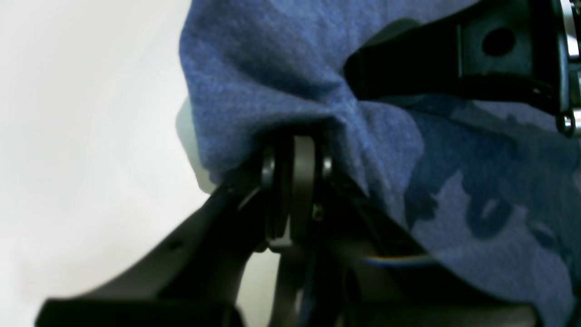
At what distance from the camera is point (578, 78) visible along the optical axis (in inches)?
3.19

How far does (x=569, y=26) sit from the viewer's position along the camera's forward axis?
78 millimetres
